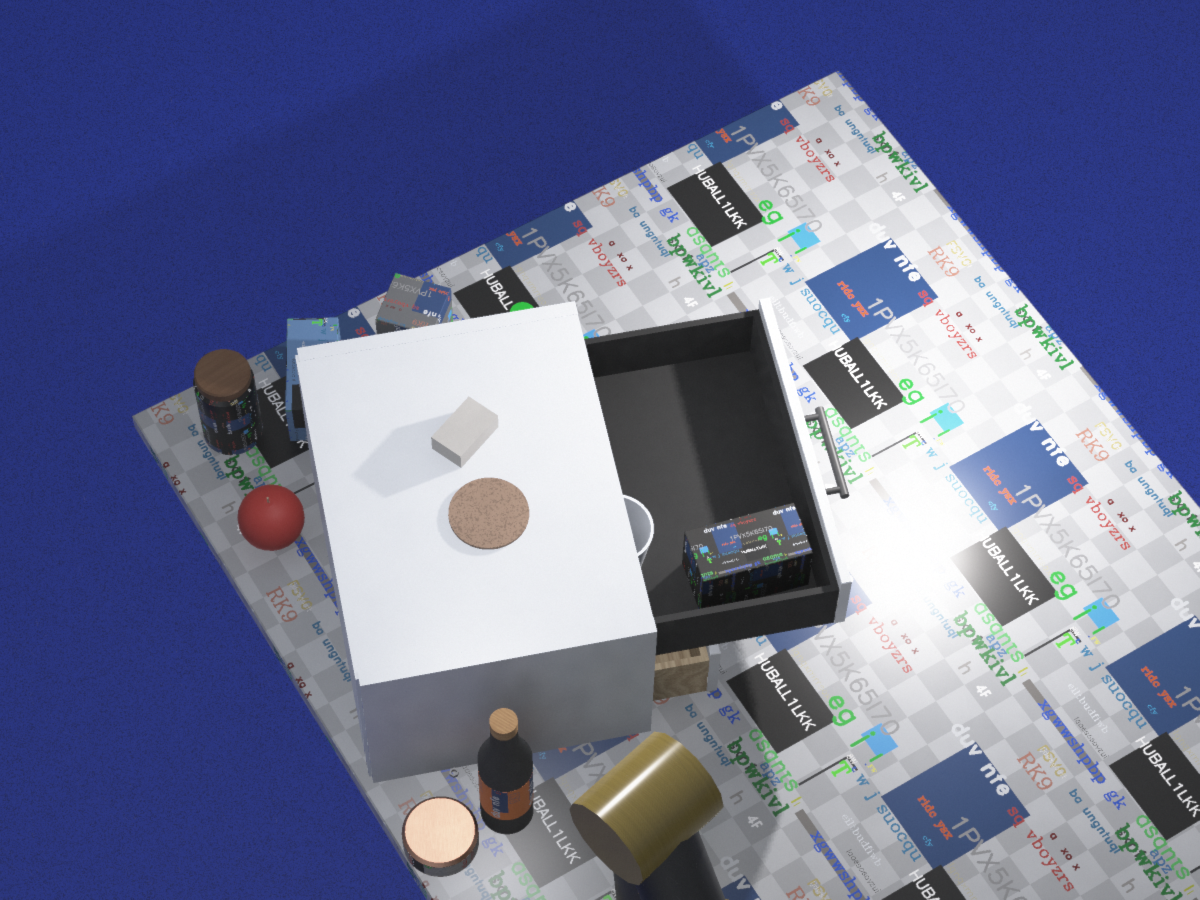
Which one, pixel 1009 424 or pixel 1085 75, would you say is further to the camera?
pixel 1085 75

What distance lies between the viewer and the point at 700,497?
325.9 centimetres

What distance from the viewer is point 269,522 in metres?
3.31

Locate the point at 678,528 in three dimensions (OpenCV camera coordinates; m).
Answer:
(0.089, 0.089, 3.238)

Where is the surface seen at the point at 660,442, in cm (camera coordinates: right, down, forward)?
(7.0, -0.9, 329.7)

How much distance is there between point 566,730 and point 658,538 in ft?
0.79

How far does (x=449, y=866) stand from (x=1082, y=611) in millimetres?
806

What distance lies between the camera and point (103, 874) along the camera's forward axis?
13.413ft

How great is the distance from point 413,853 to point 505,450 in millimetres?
455

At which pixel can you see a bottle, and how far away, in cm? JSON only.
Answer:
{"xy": [505, 776], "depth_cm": 306.4}

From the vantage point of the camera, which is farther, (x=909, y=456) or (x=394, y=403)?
(x=909, y=456)

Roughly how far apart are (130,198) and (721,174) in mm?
1395

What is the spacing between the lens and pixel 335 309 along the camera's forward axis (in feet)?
15.06

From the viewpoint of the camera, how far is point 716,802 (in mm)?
2783

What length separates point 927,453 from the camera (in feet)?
11.32

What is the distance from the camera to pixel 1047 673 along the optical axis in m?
3.30

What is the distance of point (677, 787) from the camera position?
2758mm

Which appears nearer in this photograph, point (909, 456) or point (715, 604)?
point (715, 604)

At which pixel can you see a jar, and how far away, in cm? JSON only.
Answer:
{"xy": [227, 402], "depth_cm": 333.6}
